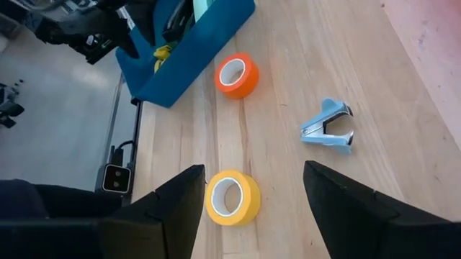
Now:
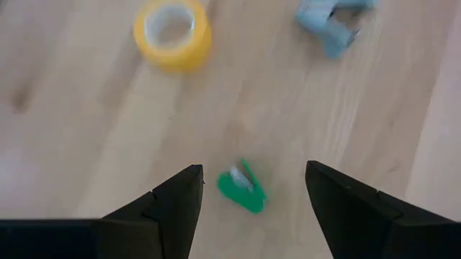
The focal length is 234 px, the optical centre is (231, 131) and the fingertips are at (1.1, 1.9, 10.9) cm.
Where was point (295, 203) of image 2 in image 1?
out of view
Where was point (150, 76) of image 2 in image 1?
[231, 235]
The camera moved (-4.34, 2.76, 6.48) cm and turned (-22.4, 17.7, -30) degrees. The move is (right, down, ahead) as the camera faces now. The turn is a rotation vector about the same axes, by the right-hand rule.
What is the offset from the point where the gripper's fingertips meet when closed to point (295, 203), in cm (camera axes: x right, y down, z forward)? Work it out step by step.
Match in image 1: out of view, so can't triangulate
Depth ≈ 17.6 cm
Right of the camera = (x - centre x) · depth / focal length = (295 - 231) · 17.6 / 234 = 4.8 cm
Down from the camera = (y - centre y) · depth / focal length = (203 - 131) · 17.6 / 234 = 5.4 cm
From the fingertips = (right, down, depth) - fingertips = (4.8, 5.4, 17.6) - (1.1, 1.9, 10.9) = (3.7, 3.5, 6.7) cm
Between the fingers? no
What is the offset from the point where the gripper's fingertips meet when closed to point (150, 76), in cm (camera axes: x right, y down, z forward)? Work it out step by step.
Match in image 1: (231, 235)
Lens distortion: small
Without the rotation = (231, 235) rotated by (22.4, -17.7, 30) degrees = (132, 112)
Parallax in y = 112 - 76 = 36 px
Pixels from centre = 112 - 131 = -19 px
Depth = (focal length · move down - pixels from centre · move ahead) / parallax = (234 · 2.76 - (-19) · 6.48) / 36 = (645.84 - (-123.12)) / 36 = 768.96 / 36 = 21.4 cm
Right of the camera = (x - centre x) · depth / focal length = (150 - 231) · 21.4 / 234 = -7.4 cm
Down from the camera = (y - centre y) · depth / focal length = (76 - 131) · 21.4 / 234 = -5.0 cm
From the fingertips = (right, down, depth) - fingertips = (-7.4, -5.0, 21.4) - (1.1, 1.9, 10.9) = (-8.5, -6.9, 10.5) cm
Between the fingers? no
